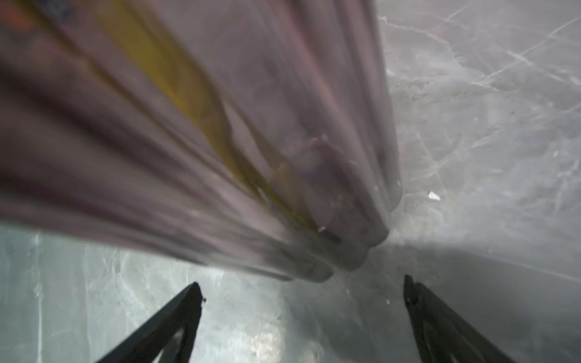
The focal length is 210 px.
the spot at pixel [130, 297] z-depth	17.5 centimetres.
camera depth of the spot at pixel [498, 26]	13.1 centimetres.
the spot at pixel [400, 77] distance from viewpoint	14.6 centimetres.
